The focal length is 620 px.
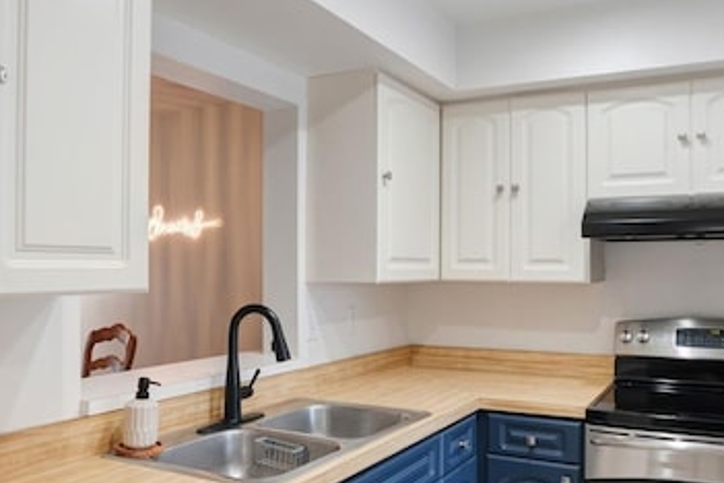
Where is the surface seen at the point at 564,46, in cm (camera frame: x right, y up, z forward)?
(80, 77, 241)

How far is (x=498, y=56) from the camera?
2.54m

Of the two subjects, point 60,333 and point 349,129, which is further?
point 349,129

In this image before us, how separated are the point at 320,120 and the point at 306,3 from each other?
0.72 m

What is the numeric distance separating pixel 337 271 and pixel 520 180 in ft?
2.87

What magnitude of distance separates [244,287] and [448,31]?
6.31 feet

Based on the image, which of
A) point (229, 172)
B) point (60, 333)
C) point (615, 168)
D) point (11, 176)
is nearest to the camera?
point (11, 176)

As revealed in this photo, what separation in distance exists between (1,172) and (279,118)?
4.71 ft

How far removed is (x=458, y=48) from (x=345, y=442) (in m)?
1.71

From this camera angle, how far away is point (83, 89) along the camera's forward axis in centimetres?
135

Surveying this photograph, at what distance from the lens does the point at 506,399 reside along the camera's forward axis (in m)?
2.22

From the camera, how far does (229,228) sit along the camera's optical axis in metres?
3.86

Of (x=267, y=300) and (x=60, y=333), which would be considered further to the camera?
(x=267, y=300)

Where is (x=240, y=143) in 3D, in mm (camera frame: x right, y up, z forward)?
(-686, 565, 3792)

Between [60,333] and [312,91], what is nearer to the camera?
[60,333]

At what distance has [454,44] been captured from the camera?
103 inches

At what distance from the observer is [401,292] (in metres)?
3.15

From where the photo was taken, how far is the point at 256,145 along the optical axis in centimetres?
380

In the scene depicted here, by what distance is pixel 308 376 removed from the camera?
7.96 ft

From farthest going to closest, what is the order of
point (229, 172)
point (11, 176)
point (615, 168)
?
point (229, 172), point (615, 168), point (11, 176)

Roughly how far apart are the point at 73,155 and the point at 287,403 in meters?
1.21

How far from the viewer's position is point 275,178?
8.41 ft

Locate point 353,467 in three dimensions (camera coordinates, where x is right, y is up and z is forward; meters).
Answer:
(-0.02, -0.56, 1.54)
